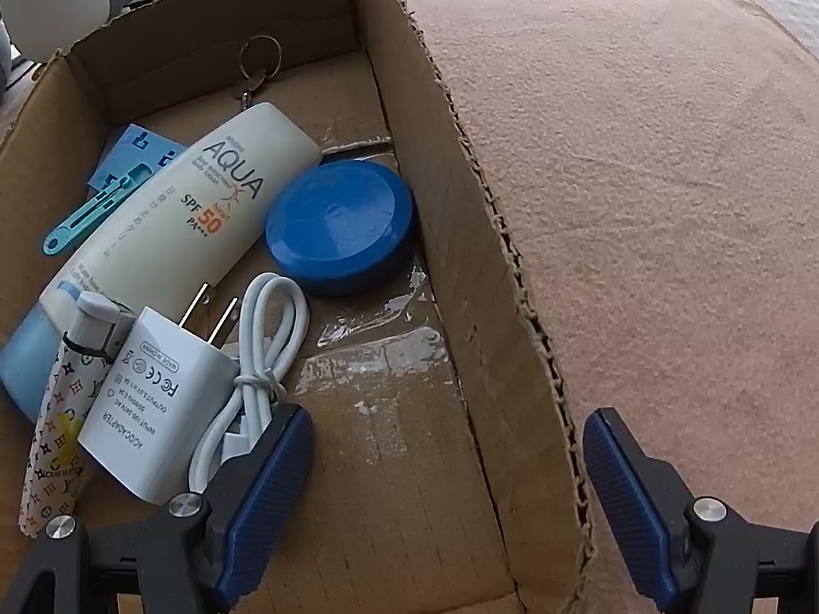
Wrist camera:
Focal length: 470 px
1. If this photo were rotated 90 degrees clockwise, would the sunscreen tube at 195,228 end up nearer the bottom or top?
top
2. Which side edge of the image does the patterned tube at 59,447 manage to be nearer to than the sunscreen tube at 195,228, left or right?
left
